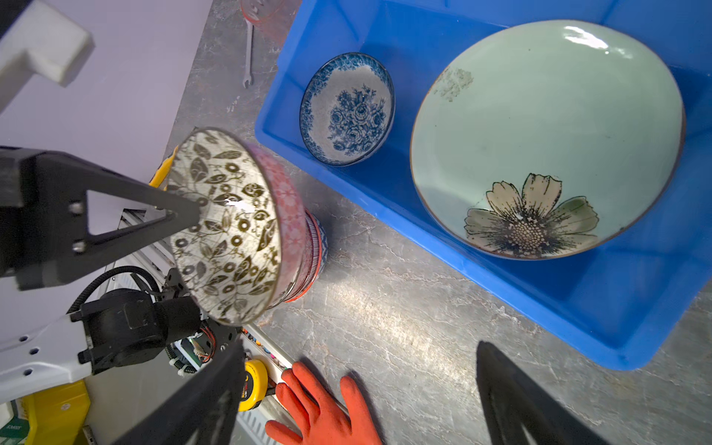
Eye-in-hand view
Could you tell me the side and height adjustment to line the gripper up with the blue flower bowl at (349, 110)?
0.4in to the left; 2.2in up

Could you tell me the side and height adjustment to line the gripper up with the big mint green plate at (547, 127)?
6.8in to the right; 2.0in up

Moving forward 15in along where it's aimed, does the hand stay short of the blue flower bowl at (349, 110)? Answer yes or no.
no

